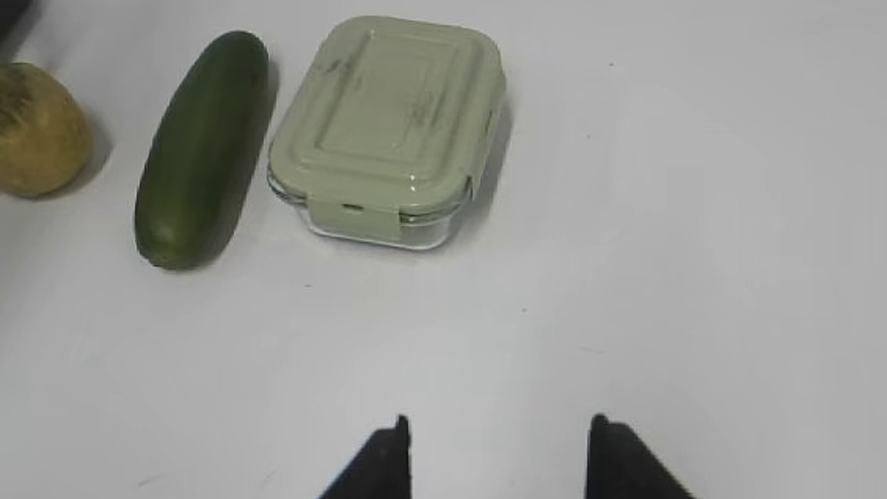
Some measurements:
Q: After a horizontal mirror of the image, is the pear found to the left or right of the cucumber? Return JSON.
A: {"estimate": "right"}
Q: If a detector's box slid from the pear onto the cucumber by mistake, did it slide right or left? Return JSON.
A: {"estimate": "right"}
